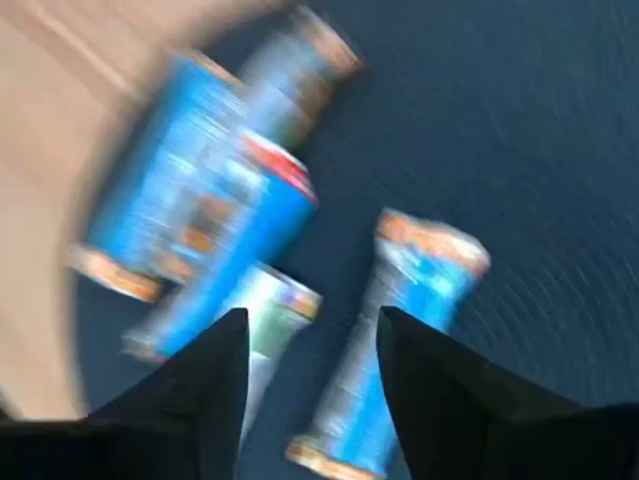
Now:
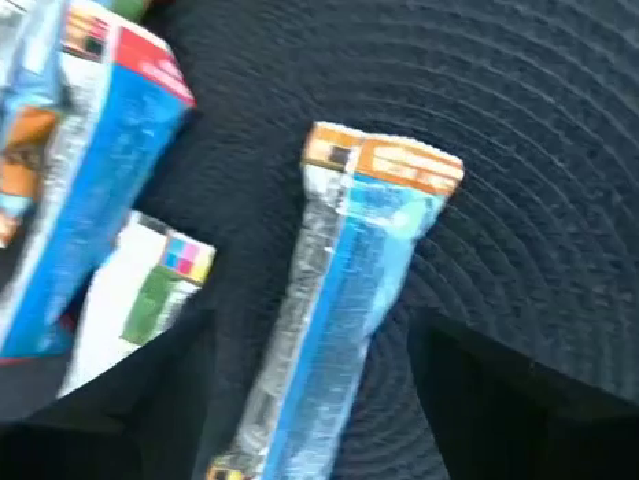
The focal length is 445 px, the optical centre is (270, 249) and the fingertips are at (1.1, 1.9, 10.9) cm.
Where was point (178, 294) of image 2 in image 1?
[298, 324]
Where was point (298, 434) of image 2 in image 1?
[365, 421]
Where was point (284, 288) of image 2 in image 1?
[356, 316]
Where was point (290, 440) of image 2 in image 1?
[358, 426]
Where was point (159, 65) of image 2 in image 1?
[303, 181]
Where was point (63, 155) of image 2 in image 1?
[236, 229]
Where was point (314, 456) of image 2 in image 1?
[374, 437]
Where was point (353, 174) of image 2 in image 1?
[410, 247]
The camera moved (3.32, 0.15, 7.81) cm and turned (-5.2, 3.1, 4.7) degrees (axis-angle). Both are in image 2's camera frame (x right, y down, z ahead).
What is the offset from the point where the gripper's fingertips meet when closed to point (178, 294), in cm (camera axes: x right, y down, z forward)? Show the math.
In image 1: (298, 324)
Lens distortion: small
With the camera's turn undone = (298, 324) rotated by (5.2, -3.1, -4.7) degrees = (278, 281)
Disparity in x = 278 - 178 = 100 px
Pixels from centre = 278 - 270 = 8 px
Depth = (focal length * move right - pixels from centre * move ahead) / disparity = (445 * 3.32 - 8 * 7.81) / 100 = (1477.4 - 62.48) / 100 = 1414.92 / 100 = 14.1 cm
Right of the camera = (x - centre x) * depth / focal length = (178 - 270) * 14.1 / 445 = -2.9 cm
Down from the camera = (y - centre y) * depth / focal length = (294 - 249) * 14.1 / 445 = 1.4 cm
From the fingertips = (right, down, depth) - fingertips = (-2.9, 1.4, 14.1) - (1.1, 1.9, 10.9) = (-4.0, -0.5, 3.2) cm
Between the fingers? no
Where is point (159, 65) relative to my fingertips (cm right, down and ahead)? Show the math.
In image 1: (303, 181)
Lens distortion: small
With the camera's turn undone = (303, 181) rotated by (5.2, -3.1, -4.7) degrees = (272, 138)
Disparity in x = 272 - 159 = 113 px
Pixels from centre = 272 - 270 = 2 px
Depth = (focal length * move right - pixels from centre * move ahead) / disparity = (445 * 3.32 - 2 * 7.81) / 113 = (1477.4 - 15.62) / 113 = 1461.78 / 113 = 12.9 cm
Right of the camera = (x - centre x) * depth / focal length = (159 - 270) * 12.9 / 445 = -3.2 cm
Down from the camera = (y - centre y) * depth / focal length = (65 - 249) * 12.9 / 445 = -5.3 cm
From the fingertips = (right, down, depth) - fingertips = (-3.2, -5.3, 12.9) - (1.1, 1.9, 10.9) = (-4.3, -7.2, 2.0) cm
Between the fingers? no
